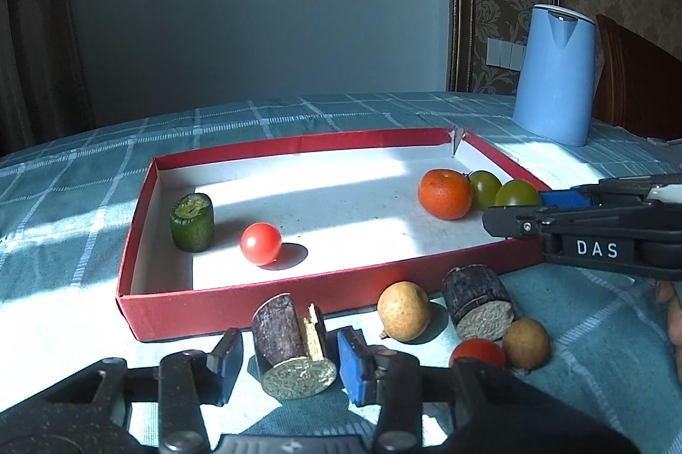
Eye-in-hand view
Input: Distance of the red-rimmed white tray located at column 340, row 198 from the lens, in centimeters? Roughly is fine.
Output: Around 30cm.
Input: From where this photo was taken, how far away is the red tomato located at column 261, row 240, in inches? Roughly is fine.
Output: It's about 9in away.
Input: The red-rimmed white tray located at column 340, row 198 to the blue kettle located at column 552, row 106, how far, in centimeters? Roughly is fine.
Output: Best guess: 46cm.
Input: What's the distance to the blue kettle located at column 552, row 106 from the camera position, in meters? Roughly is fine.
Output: 0.45m.
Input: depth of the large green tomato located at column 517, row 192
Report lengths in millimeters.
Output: That's 199mm.
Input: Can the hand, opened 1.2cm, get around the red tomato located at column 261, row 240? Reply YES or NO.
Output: NO
